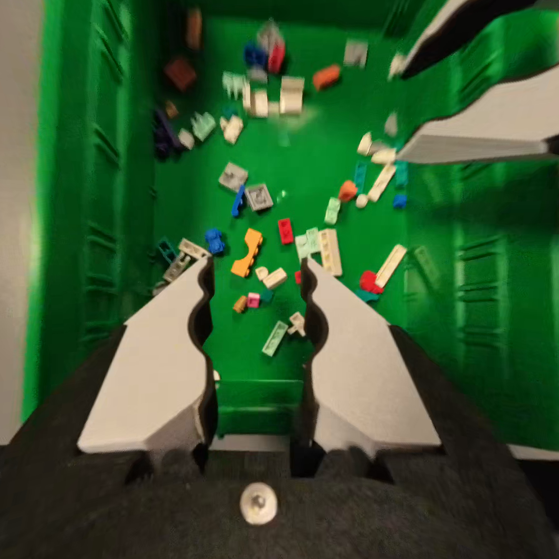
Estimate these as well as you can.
Which is the more faraway one, point x=531, y=79 or point x=247, y=19? Tell me briefly.
The farther one is point x=247, y=19.
Camera distance of point x=286, y=208? No need to be exact. Tell me briefly.
The depth is 23 cm.
Camera-to-point x=256, y=55 range? No need to be exact. Tell me briefly.
It's 23 cm away.
Depth reading at point x=427, y=208? No need to be exact. Tell me briefly.
The camera is 21 cm from point x=427, y=208.
depth check: point x=469, y=64 beyond point x=109, y=324? Answer yes or no.
Yes
